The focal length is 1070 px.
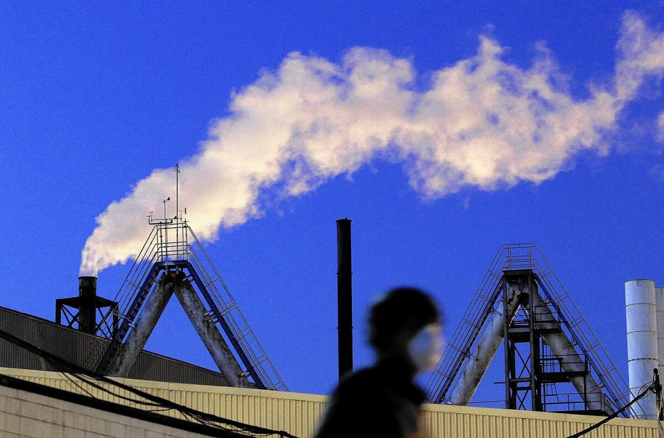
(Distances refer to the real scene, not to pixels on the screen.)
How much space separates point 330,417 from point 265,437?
22.8 m

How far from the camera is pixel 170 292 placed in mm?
43969

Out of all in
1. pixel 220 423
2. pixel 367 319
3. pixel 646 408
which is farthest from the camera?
pixel 646 408

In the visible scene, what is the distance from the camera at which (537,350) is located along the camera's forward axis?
40906 mm

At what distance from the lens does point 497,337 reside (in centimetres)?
4181

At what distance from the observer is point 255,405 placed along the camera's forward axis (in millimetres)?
26750

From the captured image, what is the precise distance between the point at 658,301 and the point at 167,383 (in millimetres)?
20829

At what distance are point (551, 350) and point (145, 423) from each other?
2360cm

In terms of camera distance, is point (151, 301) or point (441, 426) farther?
point (151, 301)

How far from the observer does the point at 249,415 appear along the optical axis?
26625 millimetres

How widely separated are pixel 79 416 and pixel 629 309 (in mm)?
25963

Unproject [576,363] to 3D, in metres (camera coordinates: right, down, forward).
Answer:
(9.17, 5.43, 40.06)

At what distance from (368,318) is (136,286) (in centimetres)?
4204

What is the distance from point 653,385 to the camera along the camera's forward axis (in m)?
28.5

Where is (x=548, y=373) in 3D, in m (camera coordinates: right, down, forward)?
(8.23, 5.89, 40.66)

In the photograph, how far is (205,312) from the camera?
141 ft

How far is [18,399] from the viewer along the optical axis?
1770 cm

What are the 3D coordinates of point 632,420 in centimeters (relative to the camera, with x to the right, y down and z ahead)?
(746, 499, 2648)

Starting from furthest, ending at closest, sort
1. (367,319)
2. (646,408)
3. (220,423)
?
(646,408) → (220,423) → (367,319)

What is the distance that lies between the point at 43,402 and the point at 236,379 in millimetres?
23250

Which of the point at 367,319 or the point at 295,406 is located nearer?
the point at 367,319

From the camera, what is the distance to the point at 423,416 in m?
3.28

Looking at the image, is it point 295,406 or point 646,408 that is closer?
point 295,406
